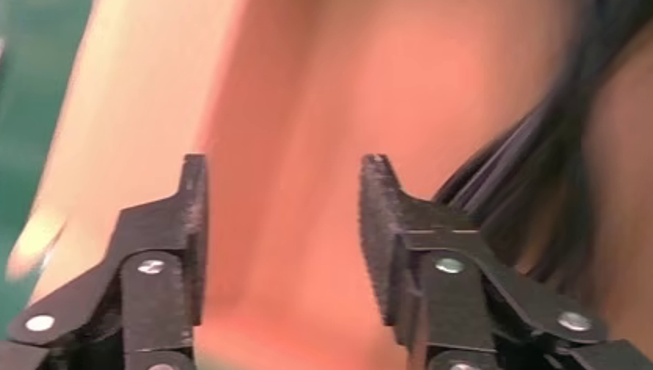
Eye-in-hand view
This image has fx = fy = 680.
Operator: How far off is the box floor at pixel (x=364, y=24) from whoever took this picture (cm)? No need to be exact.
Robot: 30 centimeters
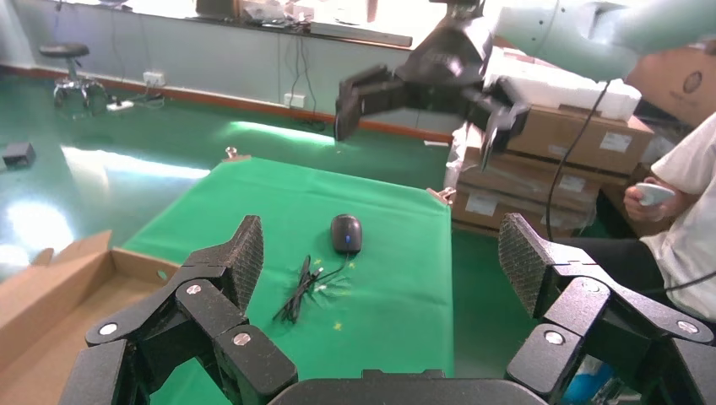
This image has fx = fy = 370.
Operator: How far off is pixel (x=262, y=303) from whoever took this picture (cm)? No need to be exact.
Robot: 48 centimeters
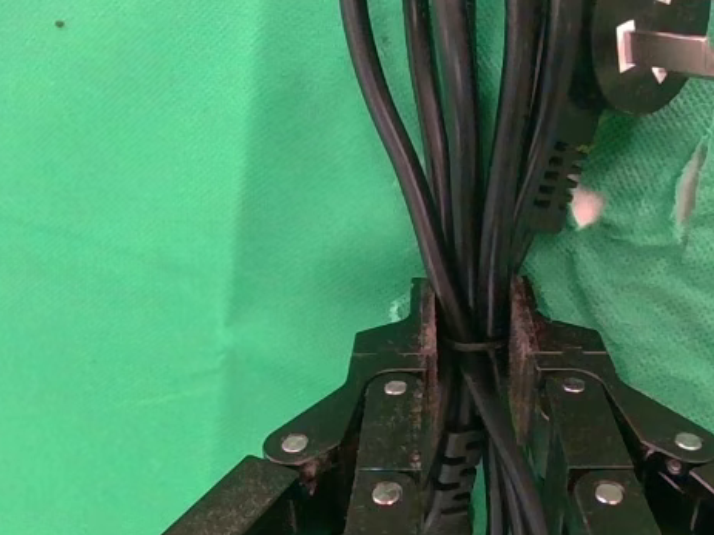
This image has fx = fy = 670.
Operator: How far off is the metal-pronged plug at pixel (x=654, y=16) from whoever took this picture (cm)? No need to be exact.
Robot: 12 centimeters
